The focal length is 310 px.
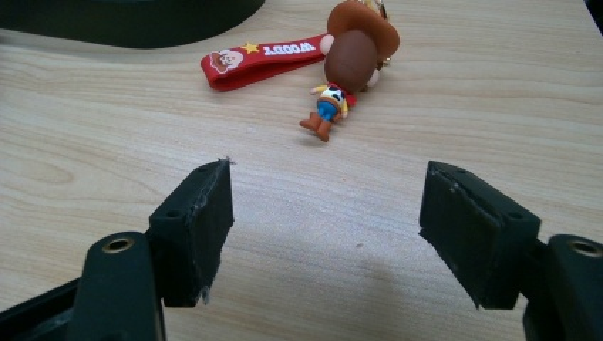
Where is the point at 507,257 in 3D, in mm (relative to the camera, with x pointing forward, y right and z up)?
(67, 45, -19)

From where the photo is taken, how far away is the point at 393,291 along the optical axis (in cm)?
11.6

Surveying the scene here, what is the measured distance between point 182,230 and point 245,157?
8.6 cm

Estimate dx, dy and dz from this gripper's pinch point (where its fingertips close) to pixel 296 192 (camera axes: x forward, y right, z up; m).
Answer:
(0.027, -0.011, -0.003)

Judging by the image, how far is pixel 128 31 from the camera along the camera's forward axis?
18.7 cm

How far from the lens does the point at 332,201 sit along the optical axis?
0.137m

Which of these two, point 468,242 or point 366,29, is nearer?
point 468,242

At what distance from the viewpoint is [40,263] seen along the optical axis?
122mm

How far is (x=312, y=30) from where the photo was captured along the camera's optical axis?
205mm

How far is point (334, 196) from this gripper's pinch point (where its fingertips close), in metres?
0.027

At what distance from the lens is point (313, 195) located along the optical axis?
13.8 cm

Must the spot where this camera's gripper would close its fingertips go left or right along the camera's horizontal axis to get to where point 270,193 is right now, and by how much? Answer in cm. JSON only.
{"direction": "left", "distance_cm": 2.2}

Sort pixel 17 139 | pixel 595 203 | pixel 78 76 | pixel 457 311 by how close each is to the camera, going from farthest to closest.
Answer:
pixel 78 76, pixel 17 139, pixel 595 203, pixel 457 311

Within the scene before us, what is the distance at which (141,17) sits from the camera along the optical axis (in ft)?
0.585

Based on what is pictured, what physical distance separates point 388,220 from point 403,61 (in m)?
0.107

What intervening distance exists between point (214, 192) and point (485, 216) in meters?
0.067

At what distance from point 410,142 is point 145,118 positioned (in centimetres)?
13.8

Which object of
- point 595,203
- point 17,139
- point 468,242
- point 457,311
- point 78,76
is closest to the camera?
point 468,242

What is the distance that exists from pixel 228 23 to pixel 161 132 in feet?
0.302

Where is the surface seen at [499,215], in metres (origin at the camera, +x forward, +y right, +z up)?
(0.067, 0.043, -0.010)

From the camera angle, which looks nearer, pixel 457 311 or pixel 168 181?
pixel 457 311

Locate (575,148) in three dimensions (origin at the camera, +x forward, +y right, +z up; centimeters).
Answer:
(15.3, 13.6, 1.1)

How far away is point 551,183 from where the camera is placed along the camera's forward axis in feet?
0.465

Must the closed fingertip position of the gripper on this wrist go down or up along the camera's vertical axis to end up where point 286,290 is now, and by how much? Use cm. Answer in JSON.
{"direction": "down", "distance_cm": 3.9}

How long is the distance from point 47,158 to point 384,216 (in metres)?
0.163

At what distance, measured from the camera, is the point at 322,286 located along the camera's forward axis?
0.117 meters
